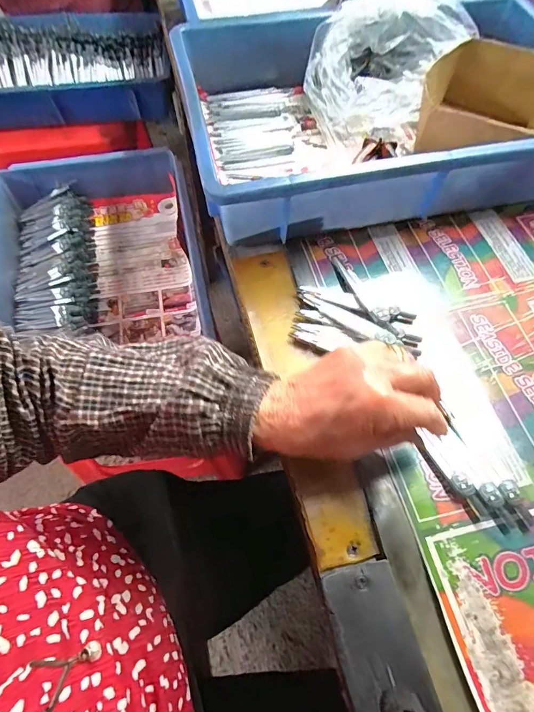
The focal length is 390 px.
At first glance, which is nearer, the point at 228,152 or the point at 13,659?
the point at 13,659

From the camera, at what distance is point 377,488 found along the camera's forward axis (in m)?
0.290

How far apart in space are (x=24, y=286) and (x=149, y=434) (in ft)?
1.405

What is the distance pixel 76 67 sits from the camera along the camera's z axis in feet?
2.547

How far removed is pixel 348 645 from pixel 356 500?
0.300 feet

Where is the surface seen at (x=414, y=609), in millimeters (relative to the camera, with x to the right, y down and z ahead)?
(98, 170, 251)

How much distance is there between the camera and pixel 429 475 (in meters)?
0.299

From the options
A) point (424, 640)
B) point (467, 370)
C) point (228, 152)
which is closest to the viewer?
point (424, 640)

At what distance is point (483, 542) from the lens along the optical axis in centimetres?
27.3

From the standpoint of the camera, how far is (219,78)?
50.7 cm

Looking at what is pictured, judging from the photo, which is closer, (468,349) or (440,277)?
(468,349)

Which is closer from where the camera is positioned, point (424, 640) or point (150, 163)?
point (424, 640)

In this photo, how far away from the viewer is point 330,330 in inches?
13.91

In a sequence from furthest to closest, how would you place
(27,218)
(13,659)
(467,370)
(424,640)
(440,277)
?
(27,218)
(440,277)
(467,370)
(424,640)
(13,659)

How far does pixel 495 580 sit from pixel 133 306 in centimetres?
51.6

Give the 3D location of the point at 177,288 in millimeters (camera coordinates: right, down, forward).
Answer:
(-134, -97, 590)

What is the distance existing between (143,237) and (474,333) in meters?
0.504

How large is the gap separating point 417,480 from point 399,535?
44mm

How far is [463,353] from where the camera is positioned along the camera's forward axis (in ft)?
1.162

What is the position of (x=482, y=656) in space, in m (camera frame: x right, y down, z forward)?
(0.136, 0.191, 0.238)

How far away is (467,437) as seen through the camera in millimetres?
310

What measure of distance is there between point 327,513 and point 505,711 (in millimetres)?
150

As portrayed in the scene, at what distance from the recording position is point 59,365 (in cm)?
28.1
